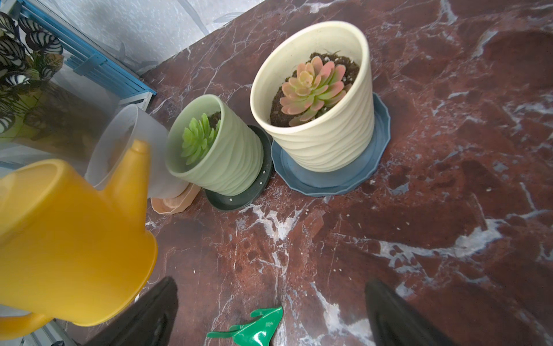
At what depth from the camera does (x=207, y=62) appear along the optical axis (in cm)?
47.5

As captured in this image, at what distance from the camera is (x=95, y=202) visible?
15.3 cm

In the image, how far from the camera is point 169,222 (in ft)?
1.163

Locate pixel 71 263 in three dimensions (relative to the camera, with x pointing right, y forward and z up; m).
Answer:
(-0.133, 0.130, -0.056)

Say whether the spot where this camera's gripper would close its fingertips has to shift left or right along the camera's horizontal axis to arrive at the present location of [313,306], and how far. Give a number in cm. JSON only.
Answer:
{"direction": "right", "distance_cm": 4.3}

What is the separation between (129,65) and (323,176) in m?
0.835

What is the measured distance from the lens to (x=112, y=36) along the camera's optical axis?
61.2 centimetres

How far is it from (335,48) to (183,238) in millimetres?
324

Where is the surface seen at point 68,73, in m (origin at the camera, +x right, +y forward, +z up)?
(-0.607, 0.583, 0.284)

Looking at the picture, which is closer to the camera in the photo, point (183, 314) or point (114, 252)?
point (114, 252)

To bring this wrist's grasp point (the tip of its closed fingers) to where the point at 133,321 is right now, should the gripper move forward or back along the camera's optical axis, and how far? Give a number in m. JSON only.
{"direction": "back", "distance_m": 0.030}

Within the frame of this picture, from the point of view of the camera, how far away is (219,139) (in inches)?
8.00

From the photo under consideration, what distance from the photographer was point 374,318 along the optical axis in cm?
8.7

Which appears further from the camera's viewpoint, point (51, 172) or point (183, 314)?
point (183, 314)

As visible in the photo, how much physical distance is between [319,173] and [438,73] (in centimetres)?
15.6

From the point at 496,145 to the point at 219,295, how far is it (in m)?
0.320

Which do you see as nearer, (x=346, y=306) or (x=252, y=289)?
(x=346, y=306)

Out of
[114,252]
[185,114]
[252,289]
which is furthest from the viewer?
[185,114]

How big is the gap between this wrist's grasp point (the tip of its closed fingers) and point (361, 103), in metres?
0.135

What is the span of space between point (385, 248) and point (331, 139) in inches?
4.28

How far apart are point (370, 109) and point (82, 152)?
0.681 m

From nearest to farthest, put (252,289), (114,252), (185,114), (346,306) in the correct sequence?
1. (114,252)
2. (346,306)
3. (252,289)
4. (185,114)

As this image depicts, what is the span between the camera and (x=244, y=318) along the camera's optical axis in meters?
0.227

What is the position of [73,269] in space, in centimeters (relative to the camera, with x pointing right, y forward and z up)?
(-13.3, 13.1, -6.0)

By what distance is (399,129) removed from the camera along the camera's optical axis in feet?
0.677

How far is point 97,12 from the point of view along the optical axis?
0.548 m

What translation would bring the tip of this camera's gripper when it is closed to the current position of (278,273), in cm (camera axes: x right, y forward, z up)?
(0.9, 12.8, -5.5)
